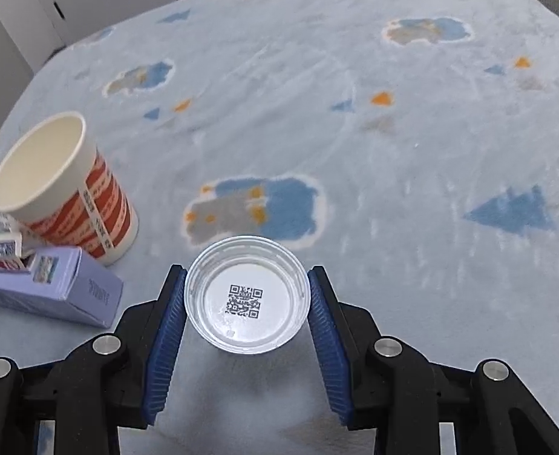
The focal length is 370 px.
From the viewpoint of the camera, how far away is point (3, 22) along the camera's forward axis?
3.767ft

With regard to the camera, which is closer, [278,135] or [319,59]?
[278,135]

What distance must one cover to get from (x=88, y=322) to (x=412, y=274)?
0.18m

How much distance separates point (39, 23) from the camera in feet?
4.55

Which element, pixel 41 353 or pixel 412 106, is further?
pixel 412 106

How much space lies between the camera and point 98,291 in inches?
7.28

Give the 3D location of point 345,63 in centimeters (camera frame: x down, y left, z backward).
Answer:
(-13.3, -5.6, -28.1)

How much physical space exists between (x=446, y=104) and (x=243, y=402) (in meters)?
0.22

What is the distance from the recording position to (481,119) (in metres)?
0.22

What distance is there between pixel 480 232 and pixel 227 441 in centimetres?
16.2

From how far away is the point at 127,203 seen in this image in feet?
0.73

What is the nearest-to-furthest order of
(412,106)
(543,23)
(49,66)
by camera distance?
1. (412,106)
2. (543,23)
3. (49,66)

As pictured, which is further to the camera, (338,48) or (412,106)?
(338,48)

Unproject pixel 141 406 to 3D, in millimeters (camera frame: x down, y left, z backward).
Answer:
(37, 27, -65)

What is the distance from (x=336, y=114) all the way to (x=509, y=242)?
0.473 ft

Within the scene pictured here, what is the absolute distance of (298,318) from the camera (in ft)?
0.41

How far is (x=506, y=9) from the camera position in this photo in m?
0.28

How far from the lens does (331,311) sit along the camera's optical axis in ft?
0.32

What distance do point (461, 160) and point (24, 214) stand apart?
24.8 cm

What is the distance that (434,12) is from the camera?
301 millimetres

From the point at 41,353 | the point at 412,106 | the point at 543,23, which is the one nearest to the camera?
the point at 41,353

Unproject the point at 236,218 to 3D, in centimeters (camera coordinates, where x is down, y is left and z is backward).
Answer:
(-0.5, 2.6, -22.0)

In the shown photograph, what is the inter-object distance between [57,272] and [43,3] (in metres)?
1.99
